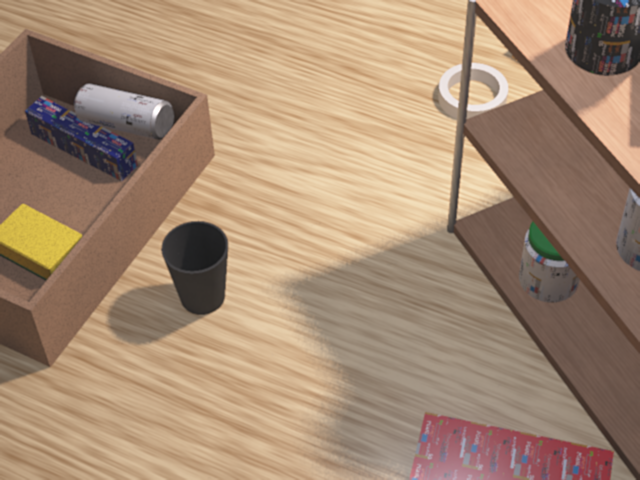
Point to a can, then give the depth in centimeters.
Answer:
(124,111), 167.3 centimeters

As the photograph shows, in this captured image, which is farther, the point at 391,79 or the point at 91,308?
the point at 391,79

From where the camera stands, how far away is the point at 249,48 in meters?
1.91

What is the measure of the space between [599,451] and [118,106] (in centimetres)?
76.8

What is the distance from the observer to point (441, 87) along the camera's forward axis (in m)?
1.81

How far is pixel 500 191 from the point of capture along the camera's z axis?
1713 millimetres

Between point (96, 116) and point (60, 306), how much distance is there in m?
0.31

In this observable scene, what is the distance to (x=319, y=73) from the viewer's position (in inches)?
73.55

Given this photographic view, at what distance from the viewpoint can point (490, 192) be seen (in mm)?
1712

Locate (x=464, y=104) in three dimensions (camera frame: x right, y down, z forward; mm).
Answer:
(172, -161, 1480)

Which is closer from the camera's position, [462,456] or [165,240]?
[462,456]

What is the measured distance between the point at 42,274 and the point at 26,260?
0.090ft

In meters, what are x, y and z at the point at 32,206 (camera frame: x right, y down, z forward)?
(-0.394, -0.046, 1.710)

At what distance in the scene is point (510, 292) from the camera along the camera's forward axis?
158.3 cm

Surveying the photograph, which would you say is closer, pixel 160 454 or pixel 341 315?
pixel 160 454

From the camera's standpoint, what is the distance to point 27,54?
5.826ft

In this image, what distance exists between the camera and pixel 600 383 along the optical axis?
149.5cm

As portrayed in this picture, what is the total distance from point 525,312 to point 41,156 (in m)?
0.72
